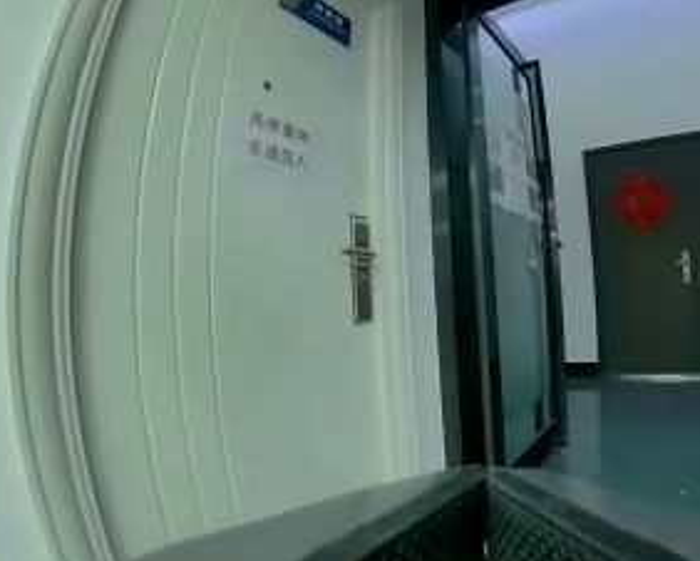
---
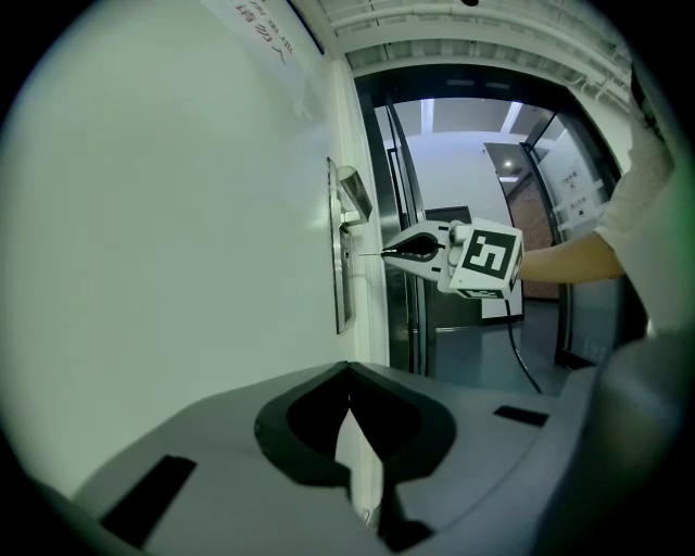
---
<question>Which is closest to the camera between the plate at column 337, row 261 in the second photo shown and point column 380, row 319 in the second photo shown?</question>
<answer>the plate at column 337, row 261 in the second photo shown</answer>
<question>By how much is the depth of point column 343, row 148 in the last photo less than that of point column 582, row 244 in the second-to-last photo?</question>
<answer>2.78 m</answer>
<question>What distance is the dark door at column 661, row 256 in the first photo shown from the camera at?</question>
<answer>2.60 m</answer>
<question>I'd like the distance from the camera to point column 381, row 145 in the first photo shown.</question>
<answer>1.24 m</answer>
